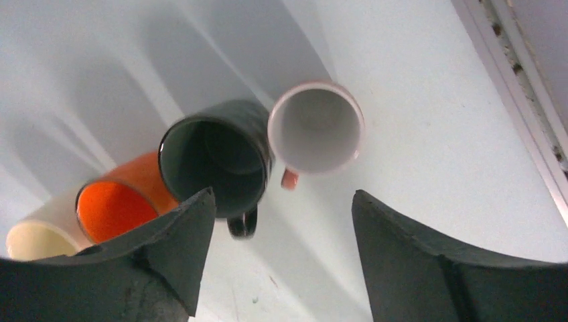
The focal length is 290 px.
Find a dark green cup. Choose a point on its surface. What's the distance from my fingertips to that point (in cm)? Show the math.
Where the fingertips would meet: at (283, 194), depth ≈ 14.9 cm
Dark green cup: at (216, 154), depth ≈ 31.3 cm
Forward = object depth - fingertip depth = 31.3 - 14.9 = 16.4 cm
Right of the fingertips ≈ -7.5 cm
Down from the fingertips ≈ -2.4 cm
Distance = √(forward² + right² + down²) = √(16.4² + (-7.5)² + (-2.4)²) = 18.2 cm
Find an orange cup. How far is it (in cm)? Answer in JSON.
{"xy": [123, 199], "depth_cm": 29.7}
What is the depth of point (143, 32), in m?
0.28
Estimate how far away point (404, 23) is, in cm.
24.9
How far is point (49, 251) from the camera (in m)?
0.32
